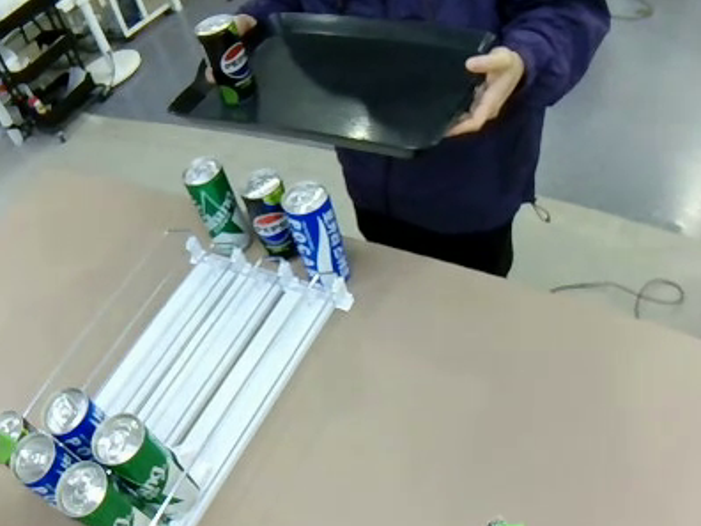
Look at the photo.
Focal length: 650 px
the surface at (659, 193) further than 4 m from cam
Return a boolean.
False
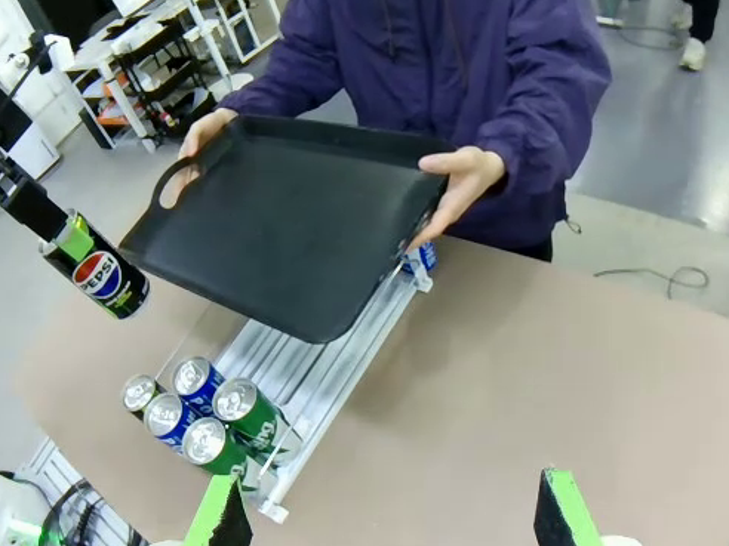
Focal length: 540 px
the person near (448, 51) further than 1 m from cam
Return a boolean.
False
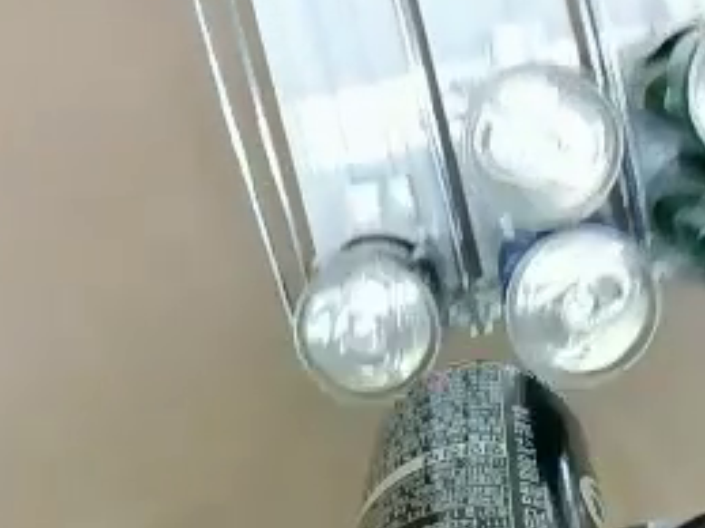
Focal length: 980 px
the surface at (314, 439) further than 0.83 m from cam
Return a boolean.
False
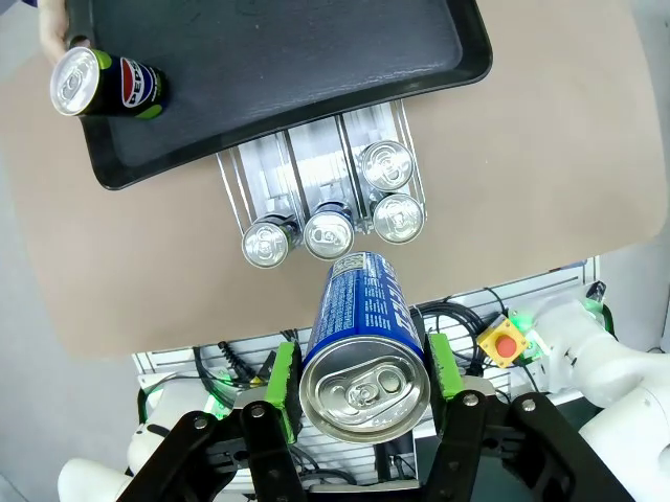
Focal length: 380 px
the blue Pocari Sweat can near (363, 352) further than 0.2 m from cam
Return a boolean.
False
